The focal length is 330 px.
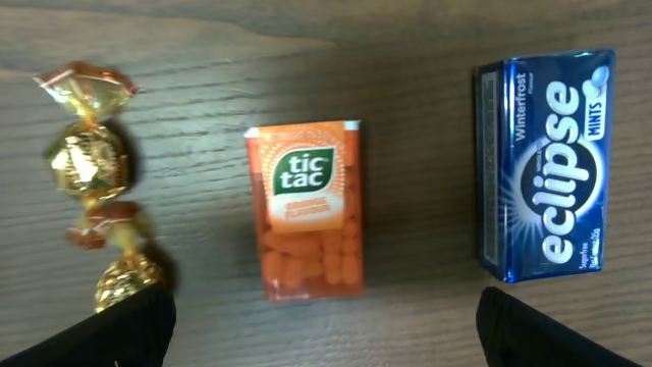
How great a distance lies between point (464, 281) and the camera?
0.14 meters

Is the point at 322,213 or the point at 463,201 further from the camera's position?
the point at 463,201

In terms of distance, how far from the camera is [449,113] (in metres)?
0.13

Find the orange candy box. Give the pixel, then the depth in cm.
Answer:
[305,212], 11.4 cm

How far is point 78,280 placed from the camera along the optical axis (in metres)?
0.13

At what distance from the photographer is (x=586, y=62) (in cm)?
10.4

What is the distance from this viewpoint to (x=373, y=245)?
0.14 meters

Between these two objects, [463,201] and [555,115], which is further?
[463,201]

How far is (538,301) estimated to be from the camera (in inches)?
5.75

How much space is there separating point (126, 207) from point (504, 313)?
0.416 ft

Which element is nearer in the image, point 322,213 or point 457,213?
point 322,213

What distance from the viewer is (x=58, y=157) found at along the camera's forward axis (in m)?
0.11

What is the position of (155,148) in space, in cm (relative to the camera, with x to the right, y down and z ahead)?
(-6.0, -1.3, 12.1)

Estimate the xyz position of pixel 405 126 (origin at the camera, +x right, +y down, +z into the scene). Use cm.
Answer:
(3.4, -2.2, 12.8)

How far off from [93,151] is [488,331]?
0.438 feet

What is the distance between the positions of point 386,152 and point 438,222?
0.121 feet

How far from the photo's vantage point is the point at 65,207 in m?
0.12

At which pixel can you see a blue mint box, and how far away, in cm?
[548, 163], 10.9 cm

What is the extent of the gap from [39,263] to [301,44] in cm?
12.8
